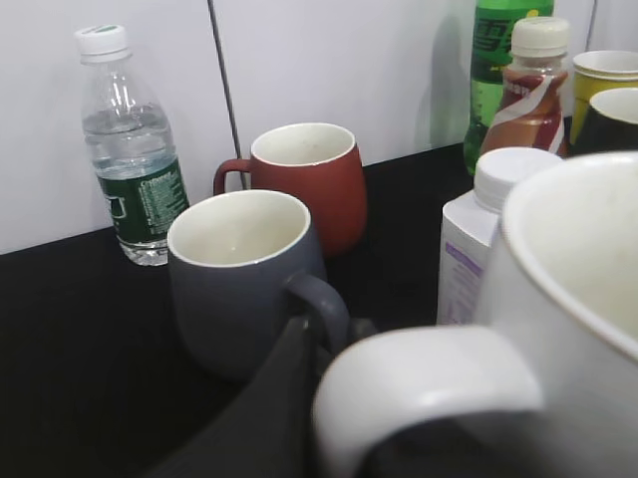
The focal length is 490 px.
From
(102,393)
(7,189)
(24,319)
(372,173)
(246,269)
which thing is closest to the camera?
(246,269)

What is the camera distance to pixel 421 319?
0.305m

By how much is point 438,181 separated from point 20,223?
360 millimetres

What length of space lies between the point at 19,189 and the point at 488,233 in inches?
14.23

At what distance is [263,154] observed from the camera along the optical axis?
0.369 meters

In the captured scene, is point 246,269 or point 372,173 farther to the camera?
point 372,173

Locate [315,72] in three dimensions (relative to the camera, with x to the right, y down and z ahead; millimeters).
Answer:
(-3, -134, 437)

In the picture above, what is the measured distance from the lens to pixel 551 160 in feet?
0.754

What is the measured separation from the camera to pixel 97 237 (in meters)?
0.414

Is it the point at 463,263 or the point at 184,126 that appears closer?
the point at 463,263

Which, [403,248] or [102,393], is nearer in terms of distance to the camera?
[102,393]

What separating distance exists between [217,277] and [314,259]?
54 millimetres

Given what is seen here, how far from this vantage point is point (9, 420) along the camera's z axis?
26.5 centimetres

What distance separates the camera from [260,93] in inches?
16.88

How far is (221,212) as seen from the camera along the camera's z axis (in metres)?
0.298

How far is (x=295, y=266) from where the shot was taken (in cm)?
25.1

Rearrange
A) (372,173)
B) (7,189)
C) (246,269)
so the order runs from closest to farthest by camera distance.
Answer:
(246,269) < (7,189) < (372,173)

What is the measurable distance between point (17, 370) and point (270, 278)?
6.87 inches

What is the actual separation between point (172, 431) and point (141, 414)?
0.90 inches

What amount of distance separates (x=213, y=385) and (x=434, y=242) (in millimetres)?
192

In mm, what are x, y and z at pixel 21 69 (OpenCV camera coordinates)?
(-217, -112, 360)

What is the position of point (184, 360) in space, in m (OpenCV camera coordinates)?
(-0.079, 0.082, 0.291)

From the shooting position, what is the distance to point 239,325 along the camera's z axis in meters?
0.251
